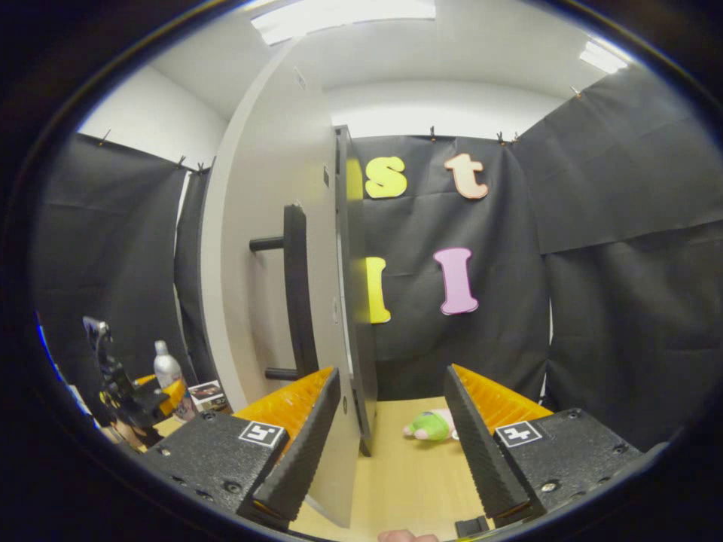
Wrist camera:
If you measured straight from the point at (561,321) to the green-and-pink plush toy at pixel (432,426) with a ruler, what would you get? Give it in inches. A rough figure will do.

I get 27 in.

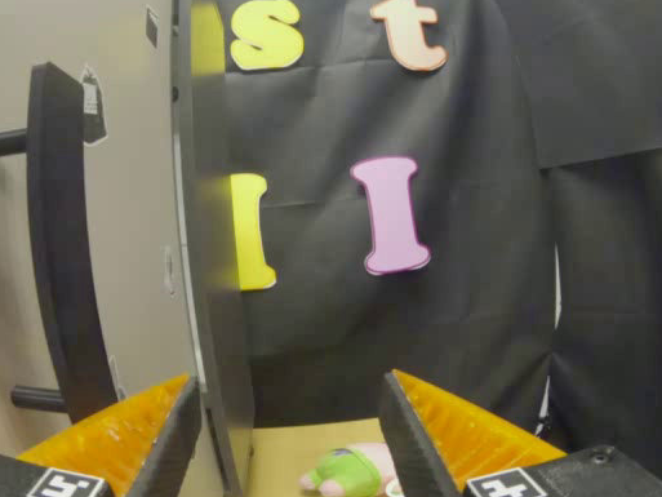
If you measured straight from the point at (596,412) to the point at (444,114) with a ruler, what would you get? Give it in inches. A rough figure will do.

I get 35 in.

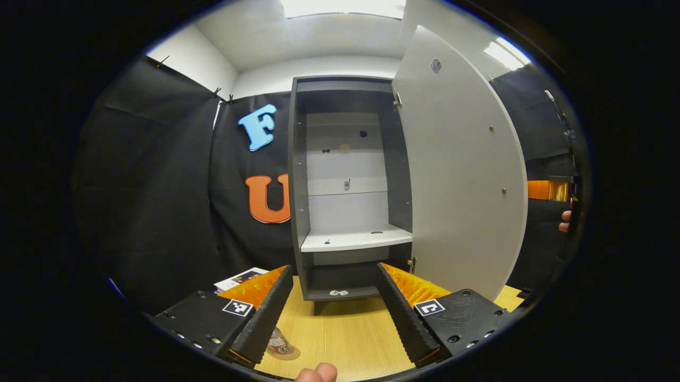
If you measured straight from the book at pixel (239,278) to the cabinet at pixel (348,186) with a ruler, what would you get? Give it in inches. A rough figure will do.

I get 26 in.

